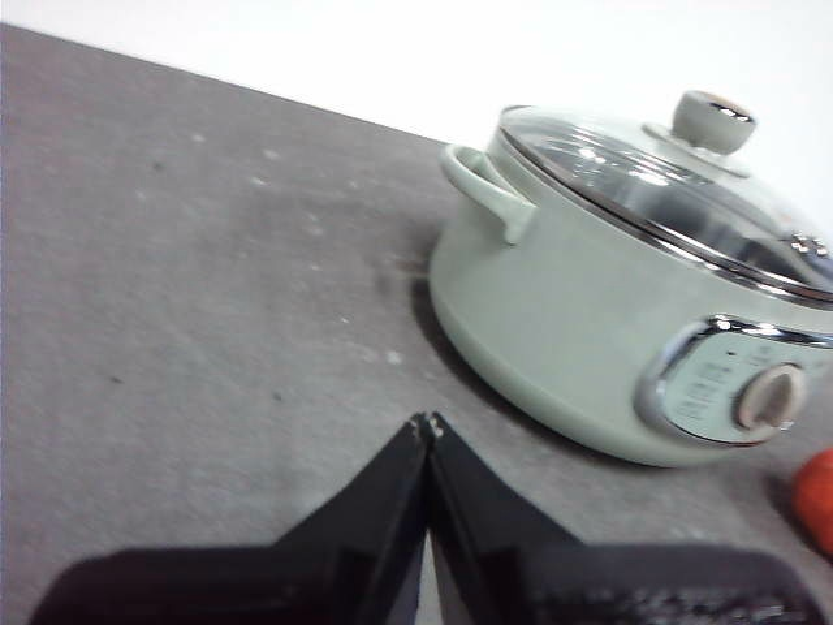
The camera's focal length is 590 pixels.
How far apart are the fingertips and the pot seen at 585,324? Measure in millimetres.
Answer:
191mm
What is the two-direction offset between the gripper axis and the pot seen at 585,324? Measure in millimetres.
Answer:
right 82mm, down 40mm
